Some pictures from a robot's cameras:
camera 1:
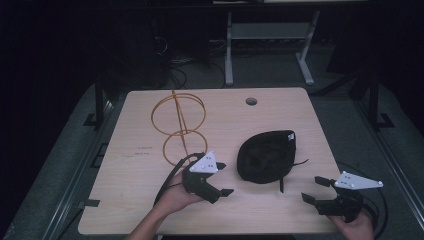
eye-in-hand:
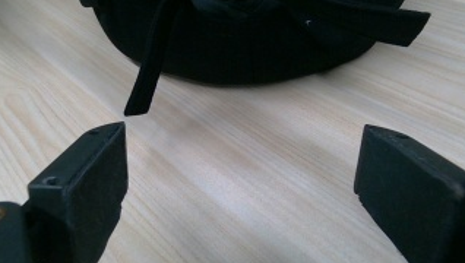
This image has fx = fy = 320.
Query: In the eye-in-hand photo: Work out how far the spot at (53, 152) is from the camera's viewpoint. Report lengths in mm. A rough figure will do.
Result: Somewhere near 167 millimeters.
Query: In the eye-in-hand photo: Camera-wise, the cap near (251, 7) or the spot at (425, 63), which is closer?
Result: The closer one is the cap near (251, 7).
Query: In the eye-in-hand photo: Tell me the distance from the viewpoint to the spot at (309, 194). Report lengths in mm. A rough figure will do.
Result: 147 millimeters, roughly.
